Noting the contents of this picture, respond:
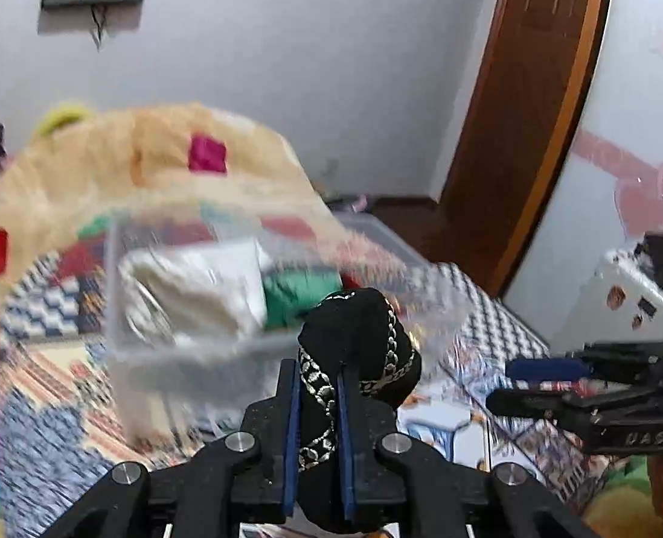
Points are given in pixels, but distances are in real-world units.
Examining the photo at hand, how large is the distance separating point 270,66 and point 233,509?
5.624 feet

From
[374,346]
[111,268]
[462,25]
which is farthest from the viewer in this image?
[462,25]

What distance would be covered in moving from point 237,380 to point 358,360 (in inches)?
3.96

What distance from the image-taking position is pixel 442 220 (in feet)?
7.926

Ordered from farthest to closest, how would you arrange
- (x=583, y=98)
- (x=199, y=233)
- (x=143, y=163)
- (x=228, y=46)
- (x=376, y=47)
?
(x=376, y=47), (x=228, y=46), (x=583, y=98), (x=143, y=163), (x=199, y=233)

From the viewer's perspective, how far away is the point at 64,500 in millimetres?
130

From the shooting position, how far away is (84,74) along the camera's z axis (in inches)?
41.38

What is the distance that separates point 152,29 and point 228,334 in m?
1.467

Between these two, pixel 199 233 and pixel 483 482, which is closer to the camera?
pixel 483 482

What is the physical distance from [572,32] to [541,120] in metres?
0.579

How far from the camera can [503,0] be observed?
1.673m

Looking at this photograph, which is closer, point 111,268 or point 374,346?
point 374,346

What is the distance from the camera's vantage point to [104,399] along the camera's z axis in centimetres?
19.8

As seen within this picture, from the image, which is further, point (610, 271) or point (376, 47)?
point (376, 47)

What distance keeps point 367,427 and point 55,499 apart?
0.598ft

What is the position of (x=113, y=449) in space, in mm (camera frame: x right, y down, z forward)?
(-128, 105, 171)

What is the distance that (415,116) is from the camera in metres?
2.056

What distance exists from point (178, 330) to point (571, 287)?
1.373 meters

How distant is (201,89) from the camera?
136.7cm

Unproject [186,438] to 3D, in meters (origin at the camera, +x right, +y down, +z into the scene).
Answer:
(-0.088, 0.103, 0.196)

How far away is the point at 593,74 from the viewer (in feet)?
3.056

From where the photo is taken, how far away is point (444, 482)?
6.3 cm

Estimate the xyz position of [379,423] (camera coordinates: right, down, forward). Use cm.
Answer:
(1.2, 3.9, 8.8)
